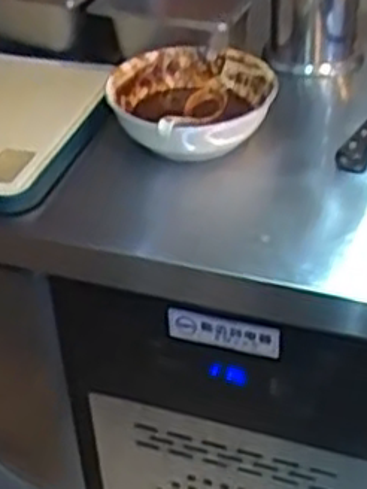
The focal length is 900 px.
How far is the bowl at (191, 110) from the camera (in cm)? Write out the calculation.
Edges: (104, 94), (277, 94)
Real span ≈ 18.8 cm
Span in the image = 277 − 104 = 173 px
Depth = focal length × real span / span in the image = 900 × 18.8 / 173 = 97.8 cm
